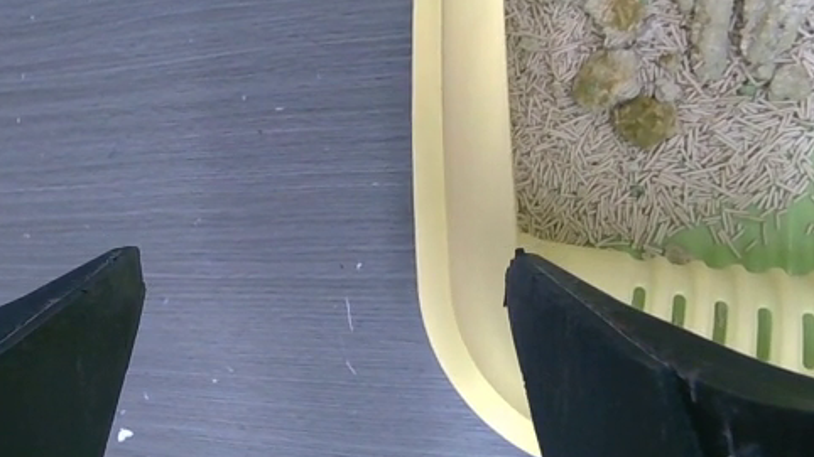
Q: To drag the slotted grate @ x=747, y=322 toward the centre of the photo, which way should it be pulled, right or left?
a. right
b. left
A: b
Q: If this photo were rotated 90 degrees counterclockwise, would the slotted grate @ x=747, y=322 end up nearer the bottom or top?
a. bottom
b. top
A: b
